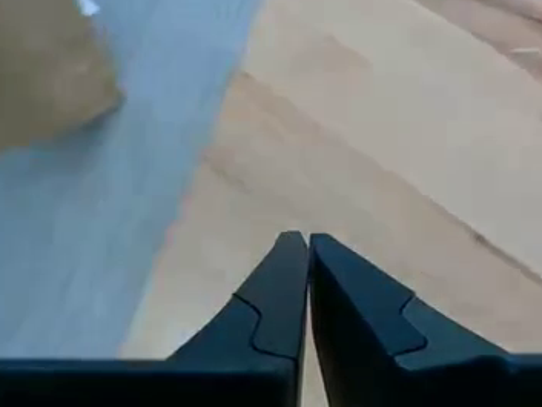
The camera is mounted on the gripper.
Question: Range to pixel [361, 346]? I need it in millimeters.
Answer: 68

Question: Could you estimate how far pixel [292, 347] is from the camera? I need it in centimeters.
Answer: 6.2

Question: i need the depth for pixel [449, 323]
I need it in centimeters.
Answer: 6.8

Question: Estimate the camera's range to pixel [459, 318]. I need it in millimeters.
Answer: 247

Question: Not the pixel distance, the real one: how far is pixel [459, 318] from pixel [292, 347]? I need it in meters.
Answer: 0.209

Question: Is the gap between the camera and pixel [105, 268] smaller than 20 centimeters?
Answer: no

